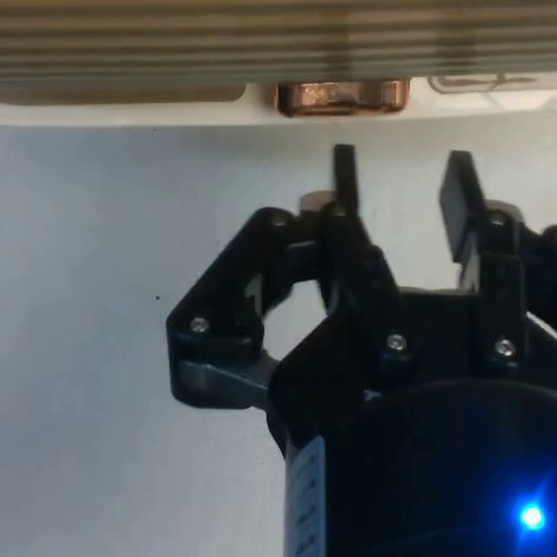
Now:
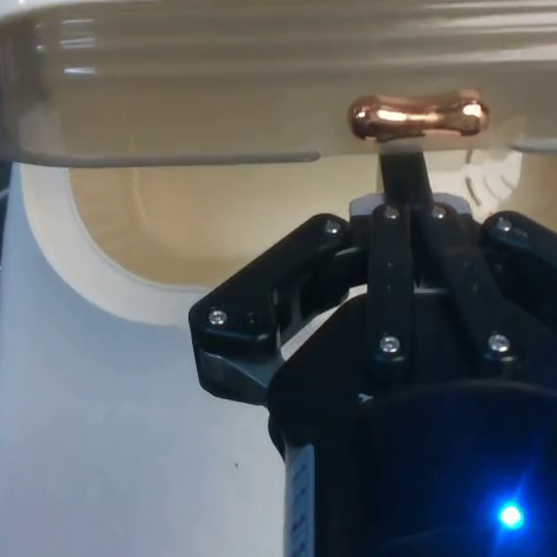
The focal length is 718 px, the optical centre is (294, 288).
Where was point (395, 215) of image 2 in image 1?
moved
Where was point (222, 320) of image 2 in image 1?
moved
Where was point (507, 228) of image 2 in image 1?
moved
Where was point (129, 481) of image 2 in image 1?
[28, 318]
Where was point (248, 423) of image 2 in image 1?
[170, 250]
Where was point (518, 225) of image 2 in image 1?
moved
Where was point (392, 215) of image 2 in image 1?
moved
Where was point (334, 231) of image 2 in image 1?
moved
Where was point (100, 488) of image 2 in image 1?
out of view
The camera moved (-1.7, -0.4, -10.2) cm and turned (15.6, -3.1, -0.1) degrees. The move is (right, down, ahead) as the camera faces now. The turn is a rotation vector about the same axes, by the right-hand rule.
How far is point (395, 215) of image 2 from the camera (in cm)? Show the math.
Same point in image 1: it moved, so can't triangulate
Depth by eye ≈ 17.7 cm
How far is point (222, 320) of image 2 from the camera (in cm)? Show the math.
Same point in image 1: it moved, so can't triangulate
Depth by eye ≈ 15.7 cm
